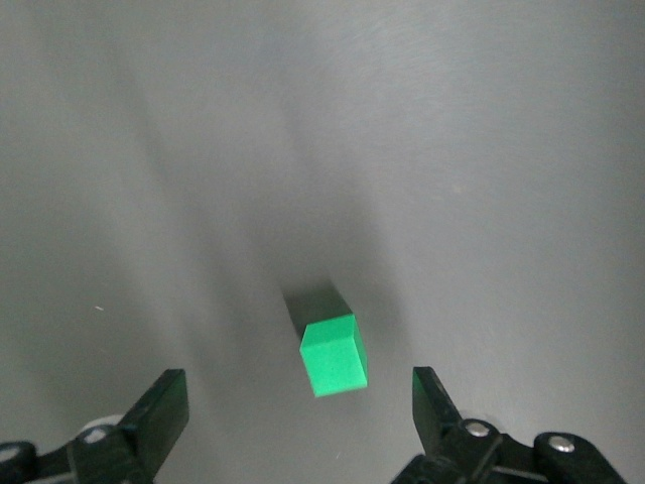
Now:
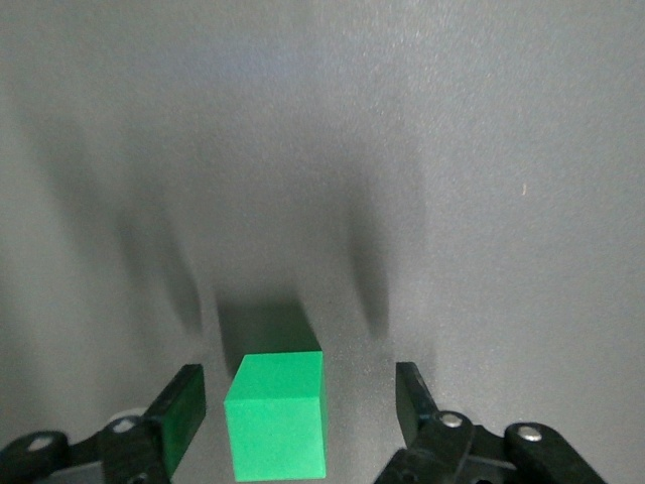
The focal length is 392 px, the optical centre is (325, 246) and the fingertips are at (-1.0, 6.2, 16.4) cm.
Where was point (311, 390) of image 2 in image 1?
[348, 334]
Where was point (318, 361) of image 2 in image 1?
[352, 319]
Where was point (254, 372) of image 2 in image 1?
[314, 332]
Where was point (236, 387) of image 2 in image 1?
[304, 341]
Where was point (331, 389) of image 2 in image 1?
[365, 336]
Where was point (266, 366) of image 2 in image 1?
[320, 327]
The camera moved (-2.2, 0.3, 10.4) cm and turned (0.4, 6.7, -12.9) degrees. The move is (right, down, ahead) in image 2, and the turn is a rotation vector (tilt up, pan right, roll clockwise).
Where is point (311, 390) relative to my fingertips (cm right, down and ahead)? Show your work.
Match in image 1: (348, 334)
Lens distortion: small
Corrected for the turn = (348, 334) rotated by (-0.4, -6.7, 12.9) degrees = (282, 335)
Parallax in y = 335 − 390 = -55 px
Pixels from centre = 335 − 246 = 89 px
Depth = (focal length × move down − pixels from centre × move ahead) ÷ parallax = (392 × 0.3 − 89 × 10.4) ÷ (-55) = (117.6 − 925.6) ÷ (-55) = -808 ÷ (-55) = 14.7 cm
Right of the camera = (x − centre x) × depth ÷ focal length = (311 − 325) × 14.7 ÷ 392 = -0.5 cm
Down from the camera = (y − centre y) × depth ÷ focal length = (390 − 246) × 14.7 ÷ 392 = 5.4 cm
Offset = (right, down, depth) − fingertips = (-0.5, 5.4, 14.7) − (-1.0, 6.2, 16.4) = (0.5, -0.8, -1.7) cm
Between the fingers? yes
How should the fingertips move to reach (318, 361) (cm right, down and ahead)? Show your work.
Match in image 1: (352, 319)
Lens distortion: small
Corrected for the turn = (352, 319) rotated by (-0.4, -6.7, 12.9) degrees = (289, 321)
Parallax in y = 321 − 361 = -40 px
Pixels from centre = 321 − 246 = 75 px
Depth = (focal length × move down − pixels from centre × move ahead) ÷ parallax = (392 × 0.3 − 75 × 10.4) ÷ (-40) = (117.6 − 780) ÷ (-40) = -662.4 ÷ (-40) = 16.6 cm
Right of the camera = (x − centre x) × depth ÷ focal length = (318 − 325) × 16.6 ÷ 392 = -0.3 cm
Down from the camera = (y − centre y) × depth ÷ focal length = (361 − 246) × 16.6 ÷ 392 = 4.9 cm
Offset = (right, down, depth) − fingertips = (-0.3, 4.9, 16.6) − (-1.0, 6.2, 16.4) = (0.7, -1.3, 0.2) cm
Between the fingers? maybe
